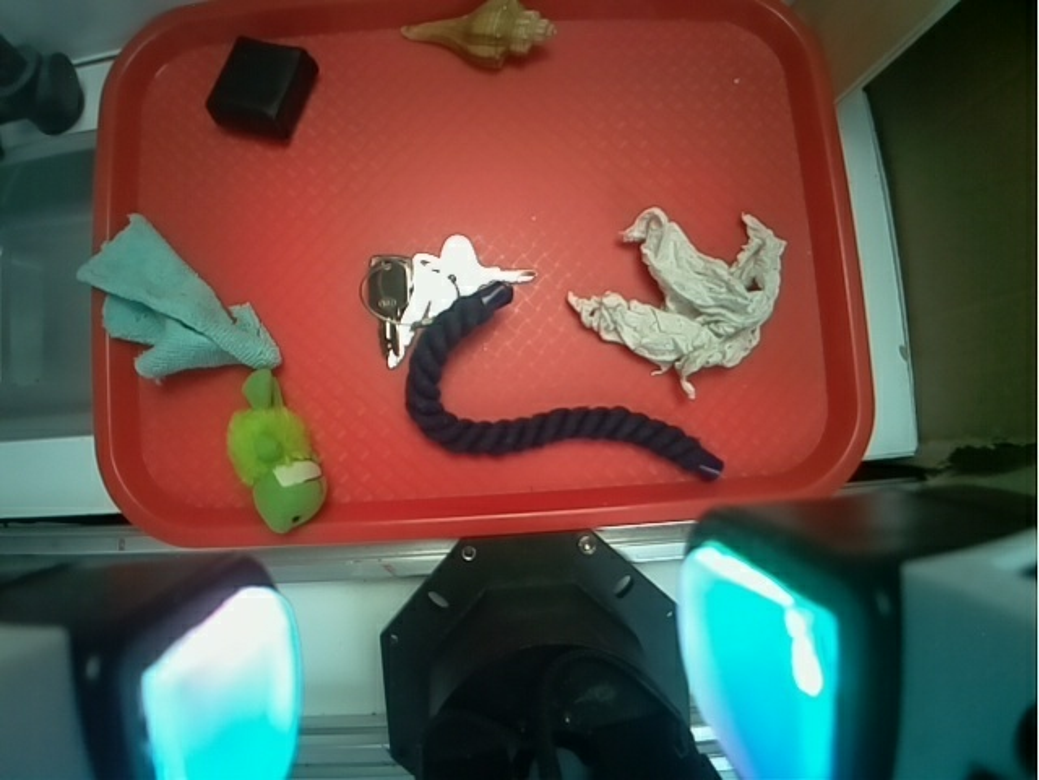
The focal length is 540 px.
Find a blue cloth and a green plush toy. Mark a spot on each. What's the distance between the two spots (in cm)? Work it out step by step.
Blue cloth: at (172, 311), depth ≈ 25.4 cm
Green plush toy: at (275, 455), depth ≈ 25.1 cm
Difference across the image ≈ 8.7 cm
Depth difference = 25.4 - 25.1 = 0.3 cm
Straight-line distance = sqrt(difference across the image^2 + depth difference^2) = sqrt(8.7^2 + 0.3^2) = 8.7 cm
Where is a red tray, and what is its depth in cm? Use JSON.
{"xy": [487, 161], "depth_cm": 28.1}
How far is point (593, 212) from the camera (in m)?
0.281
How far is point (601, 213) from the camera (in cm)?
28.1
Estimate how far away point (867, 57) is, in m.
0.254
